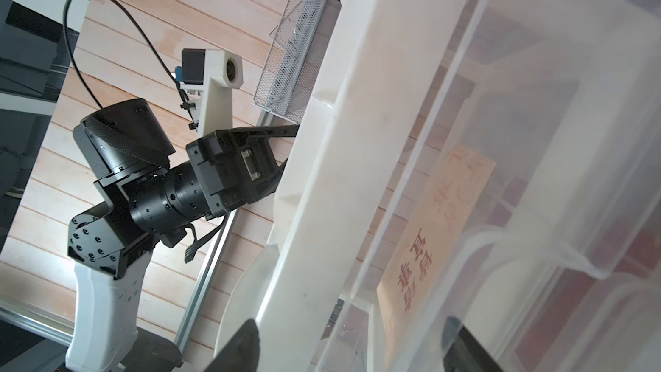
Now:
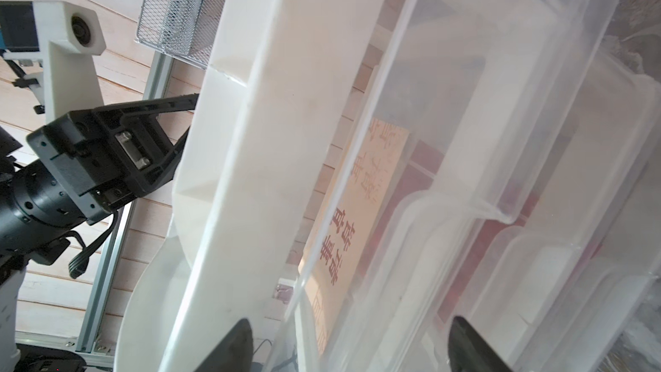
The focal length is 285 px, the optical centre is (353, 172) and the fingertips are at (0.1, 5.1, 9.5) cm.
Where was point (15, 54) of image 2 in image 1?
[186, 85]
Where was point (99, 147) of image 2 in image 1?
[229, 159]
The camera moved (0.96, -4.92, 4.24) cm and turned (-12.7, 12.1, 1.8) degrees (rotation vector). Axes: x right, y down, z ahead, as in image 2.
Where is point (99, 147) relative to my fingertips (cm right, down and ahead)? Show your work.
Match in image 1: (229, 159)
Lens distortion: small
Corrected for the turn = (229, 159) rotated by (12.7, -12.1, -1.8) degrees = (141, 93)
Parallax in y = 93 - 147 = -54 px
Pixels from centre = 93 - 172 = -79 px
Depth = (focal length × move down - pixels from centre × move ahead) / parallax = (285 × (-4.92) - (-79) × 4.24) / (-54) = (-1402.2 - (-334.96)) / (-54) = -1067.24 / (-54) = 19.8 cm
Right of the camera = (x - centre x) × depth / focal length = (99 - 353) × 19.8 / 285 = -17.6 cm
Down from the camera = (y - centre y) × depth / focal length = (147 - 172) × 19.8 / 285 = -1.7 cm
From the fingertips = (right, down, depth) - fingertips = (-17.6, -1.7, 19.8) - (0.1, 5.1, 9.5) = (-17.7, -6.8, 10.3) cm
Would the fingertips close on that exact spot? no
